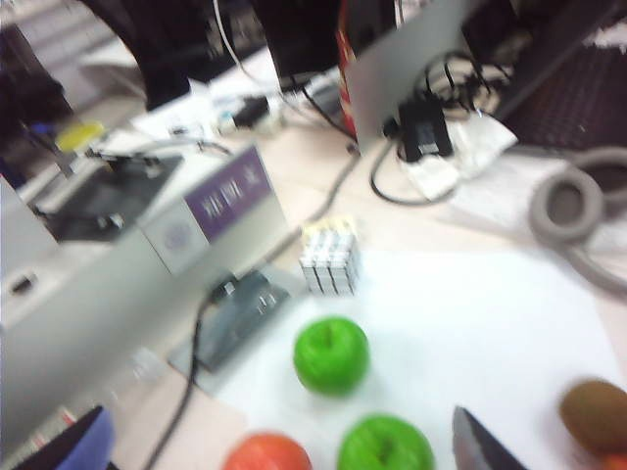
If I poke the kiwi at column 593, row 408 on its right side, will it slide toward the centre of the photo?
A) no
B) yes
B)
Which direction, left or right from the camera's perspective, does the green apple at column 331, row 356 travel if someone pushes it directly toward the kiwi at column 593, row 408?
A) left
B) right
B)
